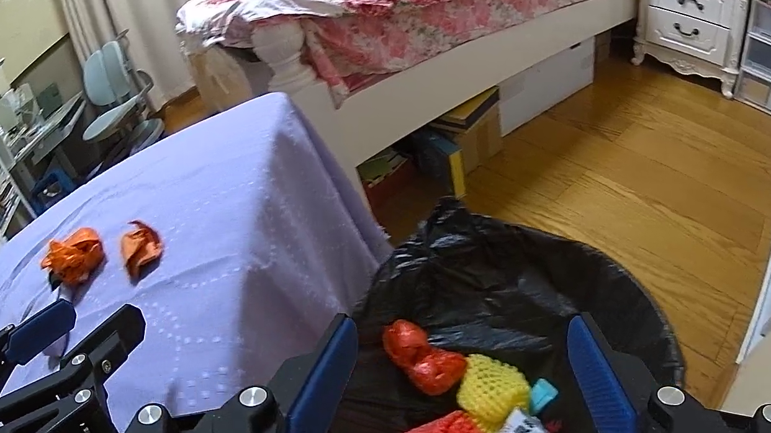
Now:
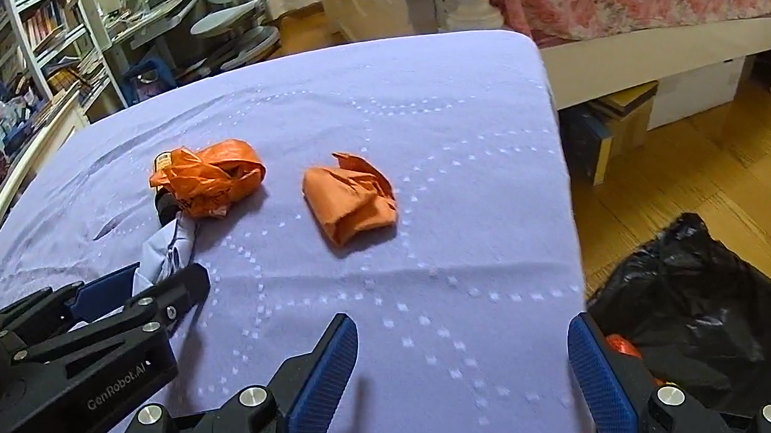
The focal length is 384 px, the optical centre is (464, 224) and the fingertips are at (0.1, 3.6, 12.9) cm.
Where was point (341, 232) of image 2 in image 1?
[132, 270]
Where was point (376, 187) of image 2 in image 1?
[145, 236]
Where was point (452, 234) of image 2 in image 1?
[184, 254]
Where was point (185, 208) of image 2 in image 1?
[63, 278]
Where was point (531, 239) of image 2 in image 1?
[221, 245]
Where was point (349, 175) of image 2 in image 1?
[132, 233]
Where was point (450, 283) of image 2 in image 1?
[176, 283]
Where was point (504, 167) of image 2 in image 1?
[221, 203]
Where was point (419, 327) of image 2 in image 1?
[159, 313]
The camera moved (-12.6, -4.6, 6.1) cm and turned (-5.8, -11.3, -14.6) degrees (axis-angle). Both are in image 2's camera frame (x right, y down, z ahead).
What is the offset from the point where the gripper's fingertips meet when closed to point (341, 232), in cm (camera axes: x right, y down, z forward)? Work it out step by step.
Same point in image 1: (132, 270)
Lens distortion: too large to triangulate
Depth ≈ 16.0 cm
Right of the camera ≈ -5.3 cm
Down from the camera ≈ 0.3 cm
From the fingertips = (right, down, depth) - fingertips = (-5.3, 0.3, 16.0) - (0.1, 3.6, 12.9) = (-5.4, -3.3, 3.1) cm
Between the fingers? no
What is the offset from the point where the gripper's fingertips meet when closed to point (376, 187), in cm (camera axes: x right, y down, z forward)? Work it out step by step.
Same point in image 1: (145, 236)
Lens distortion: too large to triangulate
Depth ≈ 16.6 cm
Right of the camera = (x - centre x) × depth / focal length = (376 - 464) × 16.6 / 384 = -3.8 cm
Down from the camera = (y - centre y) × depth / focal length = (187 - 224) × 16.6 / 384 = -1.6 cm
From the fingertips = (right, down, depth) - fingertips = (-3.8, -1.6, 16.6) - (0.1, 3.6, 12.9) = (-3.9, -5.2, 3.7) cm
Between the fingers? no
